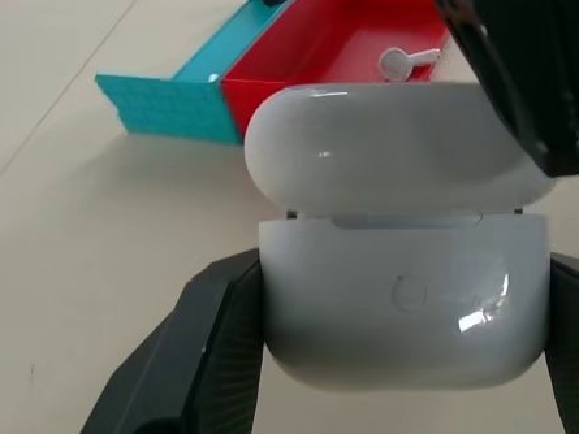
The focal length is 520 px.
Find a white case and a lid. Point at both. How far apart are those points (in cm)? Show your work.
White case: at (400, 299), depth: about 8.4 cm
Lid: at (381, 142), depth: about 8.1 cm
Difference across the image: about 2.5 cm
Depth difference = 8.4 - 8.1 = 0.3 cm
Straight-line distance = sqrt(difference across the image^2 + depth difference^2) = sqrt(2.5^2 + 0.3^2) = 2.5 cm
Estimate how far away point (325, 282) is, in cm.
8.6
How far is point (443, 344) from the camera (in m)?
0.082
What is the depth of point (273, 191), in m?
0.085
